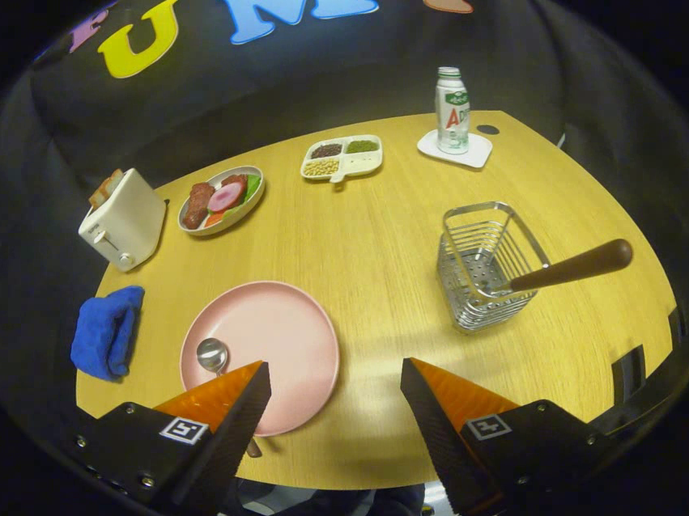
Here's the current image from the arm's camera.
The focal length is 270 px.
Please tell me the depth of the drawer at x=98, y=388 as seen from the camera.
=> Not in this picture.
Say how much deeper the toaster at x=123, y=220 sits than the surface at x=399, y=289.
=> 6.5 centimetres.
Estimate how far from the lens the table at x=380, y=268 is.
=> 32.0 centimetres.
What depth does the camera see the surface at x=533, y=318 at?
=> 23.1 centimetres.
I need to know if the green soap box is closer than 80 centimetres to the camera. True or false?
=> Not in the image.
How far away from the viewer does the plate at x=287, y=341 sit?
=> 27.2 centimetres.
